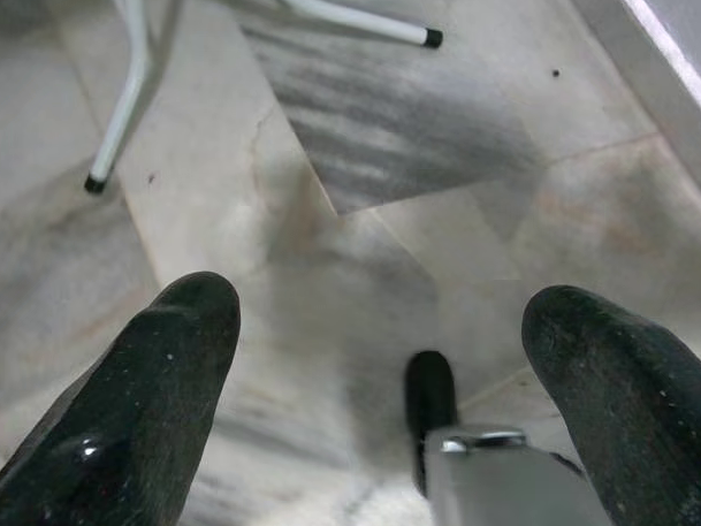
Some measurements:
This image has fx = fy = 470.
Looking at this photo, what's the depth of the point at (498,234)? A rough figure will do. -> 69 centimeters
how far the point at (223,195) from the point at (505,29)
A rough figure will do. -> 52 centimeters
Estimate the distance that separates the point at (631,211) and the point at (498,234). A rough figure will do. -> 20 centimeters
The point at (448,374): more than 30 centimeters from the lens or not? -> yes
What is the depth value of the point at (317,410)? A rough figure will do. -> 65 centimeters
The point at (317,410) and the point at (368,250): distance? A rough figure will do. -> 24 centimeters
Give me the depth of the point at (505,29). A rough figure will do. -> 75 centimeters
How far from the camera would you say the point at (368,250) is? A rough figure will do. -> 69 centimeters
